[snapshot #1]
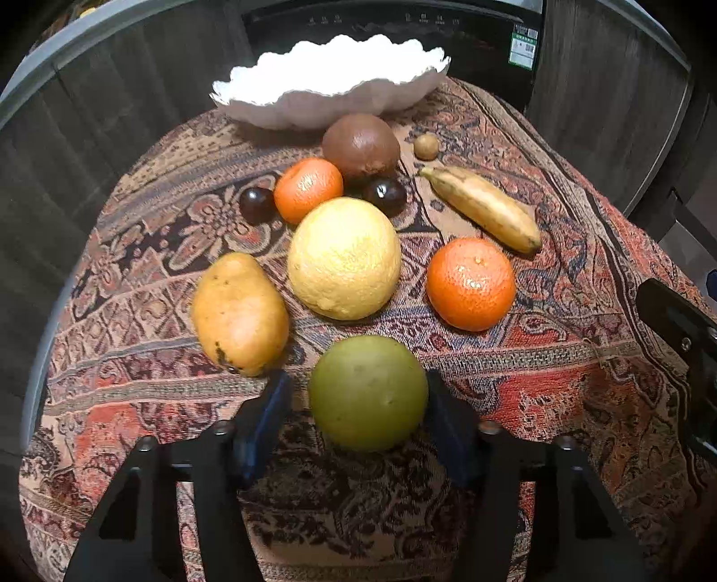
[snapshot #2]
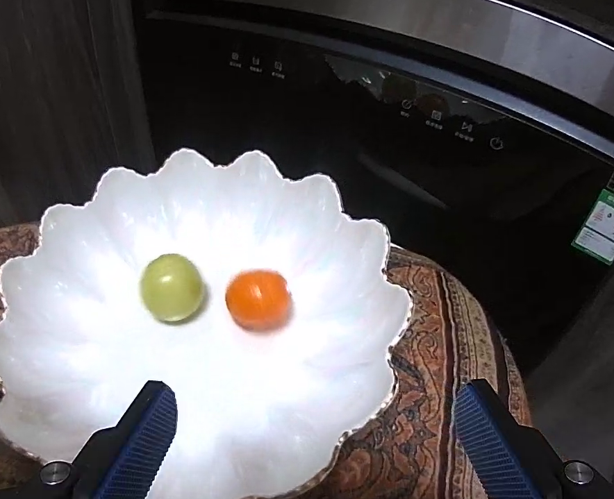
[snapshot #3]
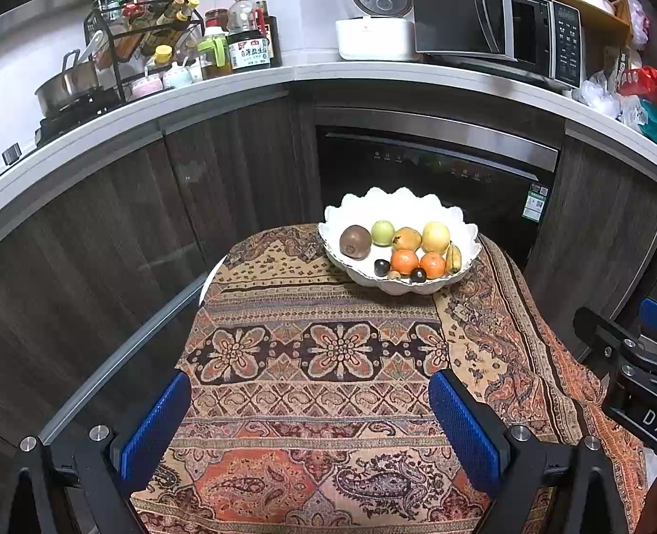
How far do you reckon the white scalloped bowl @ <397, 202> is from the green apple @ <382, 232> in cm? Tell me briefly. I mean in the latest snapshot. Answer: I'd say 10.6 cm.
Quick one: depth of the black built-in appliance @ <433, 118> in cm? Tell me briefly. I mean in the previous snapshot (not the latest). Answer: Depth: 34.3 cm.
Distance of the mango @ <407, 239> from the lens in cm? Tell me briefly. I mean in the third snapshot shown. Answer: Approximately 51.1 cm.
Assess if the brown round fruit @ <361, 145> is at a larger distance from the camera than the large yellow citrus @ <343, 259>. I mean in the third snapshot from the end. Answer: yes
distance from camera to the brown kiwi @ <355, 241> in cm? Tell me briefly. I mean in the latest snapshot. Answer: 50.7 cm or so.
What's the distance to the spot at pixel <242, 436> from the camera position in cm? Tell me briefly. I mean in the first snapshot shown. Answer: Depth: 7.2 cm.
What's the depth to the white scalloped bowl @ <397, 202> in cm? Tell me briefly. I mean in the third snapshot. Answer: The camera is 60.0 cm from the white scalloped bowl @ <397, 202>.
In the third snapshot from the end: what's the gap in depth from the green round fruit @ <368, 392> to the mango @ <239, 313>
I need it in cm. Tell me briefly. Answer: About 2.6 cm further away.
